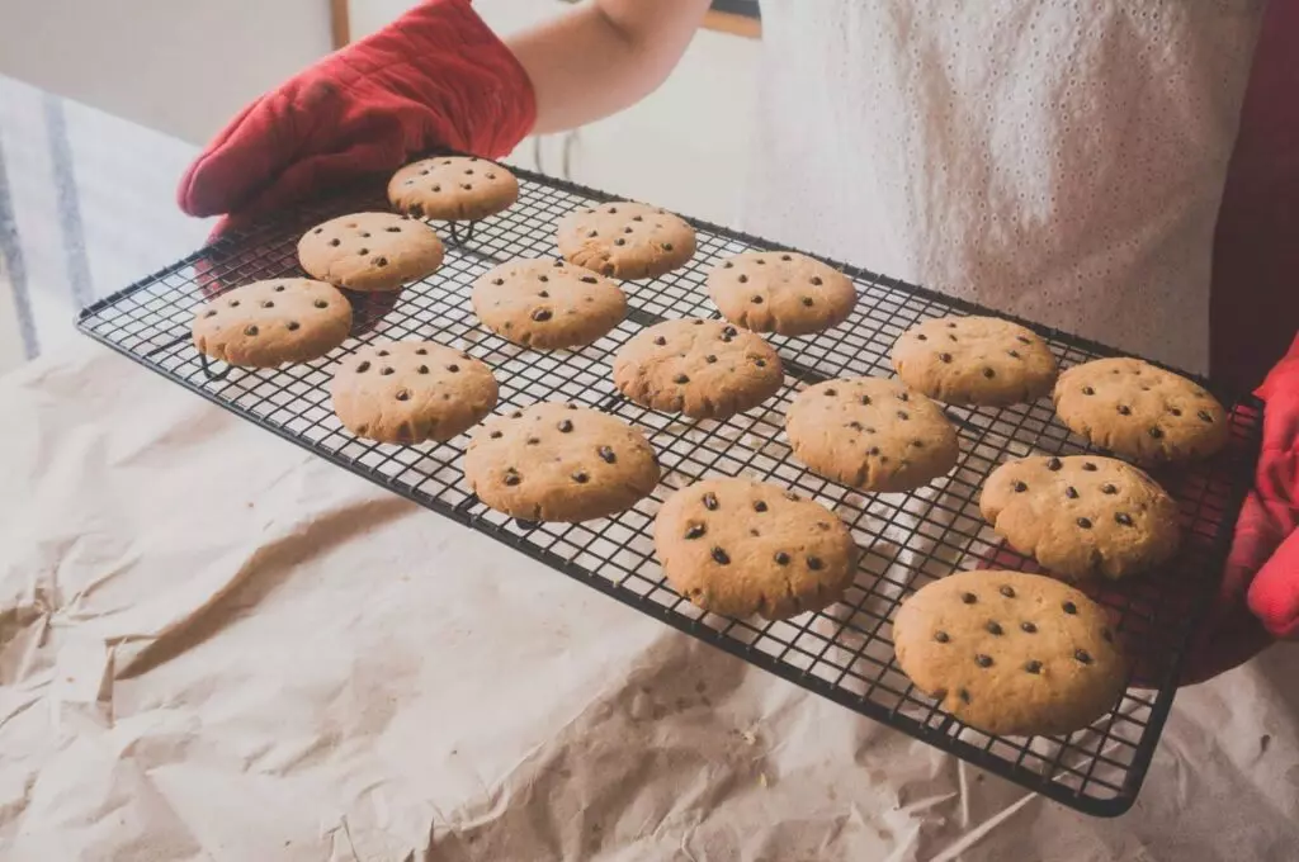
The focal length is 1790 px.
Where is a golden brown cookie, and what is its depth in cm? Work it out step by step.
Position in the image: (1011, 652)
Opposite edges: (894, 621), (1125, 683)
Apparent size = √((1125 − 894)² + (683 − 621)²) = 239 px
Physical size ≈ 7.2 cm
Depth = focal length × physical size ÷ apparent size = 1790 × 7.2 ÷ 239 = 53.9 cm
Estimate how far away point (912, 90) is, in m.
0.741
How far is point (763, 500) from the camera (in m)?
0.595
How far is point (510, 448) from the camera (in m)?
0.607
